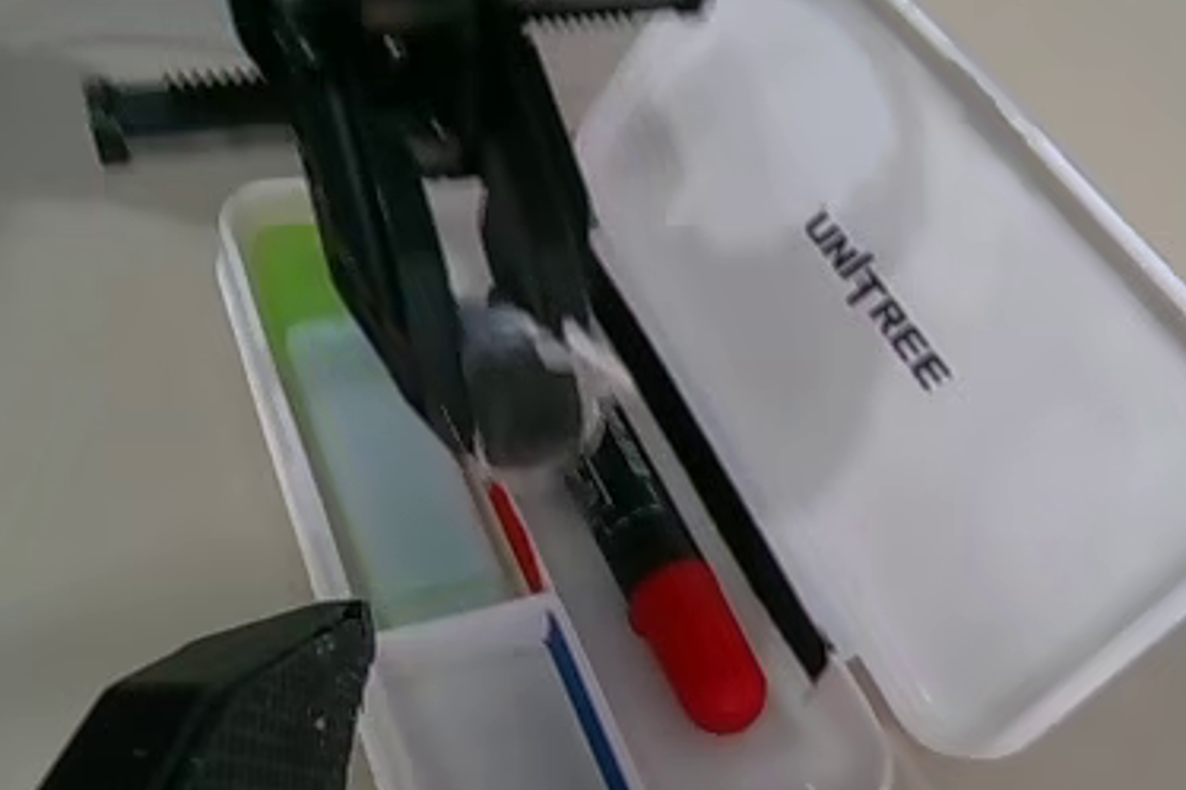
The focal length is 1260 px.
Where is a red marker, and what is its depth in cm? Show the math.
Location: (677, 601)
Endpoints: (626, 596), (698, 555)
Size in pixels = sqrt((698 - 626)^2 + (596 - 555)^2) = 83 px
Physical size: about 1.6 cm
Distance = focal length * physical size / size in pixels = 1260 * 1.6 / 83 = 24.3 cm
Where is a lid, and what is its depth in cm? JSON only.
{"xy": [1003, 452], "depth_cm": 22.7}
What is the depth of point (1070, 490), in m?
0.216
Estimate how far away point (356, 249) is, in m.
0.190
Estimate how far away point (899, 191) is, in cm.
24.8
